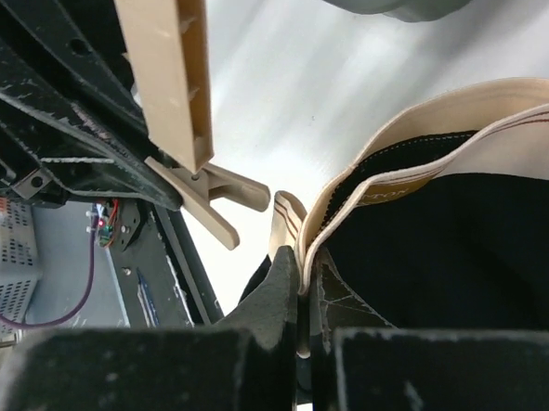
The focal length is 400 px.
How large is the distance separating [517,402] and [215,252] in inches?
14.89

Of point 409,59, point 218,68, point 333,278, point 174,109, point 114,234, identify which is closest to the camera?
point 333,278

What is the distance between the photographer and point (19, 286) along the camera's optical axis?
29.95 inches

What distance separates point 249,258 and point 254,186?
0.182m

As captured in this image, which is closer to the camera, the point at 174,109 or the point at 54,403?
the point at 54,403

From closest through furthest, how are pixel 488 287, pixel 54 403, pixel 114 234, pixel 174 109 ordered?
pixel 54 403 → pixel 174 109 → pixel 488 287 → pixel 114 234

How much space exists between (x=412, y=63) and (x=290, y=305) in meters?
0.223

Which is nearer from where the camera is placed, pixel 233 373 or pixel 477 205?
pixel 233 373

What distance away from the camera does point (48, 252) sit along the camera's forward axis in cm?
76.9

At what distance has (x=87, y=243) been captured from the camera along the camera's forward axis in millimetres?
635

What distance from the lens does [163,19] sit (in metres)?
0.108

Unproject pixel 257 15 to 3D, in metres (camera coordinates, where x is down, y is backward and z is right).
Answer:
(-0.182, -0.388, -0.015)

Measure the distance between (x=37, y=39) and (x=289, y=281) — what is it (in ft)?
0.525

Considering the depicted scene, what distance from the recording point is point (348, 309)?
0.278 feet

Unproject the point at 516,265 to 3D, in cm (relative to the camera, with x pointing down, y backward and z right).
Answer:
(3.2, -20.0, 12.7)

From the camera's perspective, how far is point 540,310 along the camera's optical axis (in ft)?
0.628

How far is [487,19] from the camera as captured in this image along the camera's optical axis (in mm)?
224

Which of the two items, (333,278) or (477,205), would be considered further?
(477,205)

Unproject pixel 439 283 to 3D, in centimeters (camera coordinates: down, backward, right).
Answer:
(4.4, -21.6, 9.3)

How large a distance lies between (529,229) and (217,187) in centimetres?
15.8

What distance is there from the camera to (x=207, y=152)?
0.531ft

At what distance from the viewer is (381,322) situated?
7.7 centimetres

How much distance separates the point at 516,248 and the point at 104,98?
216mm
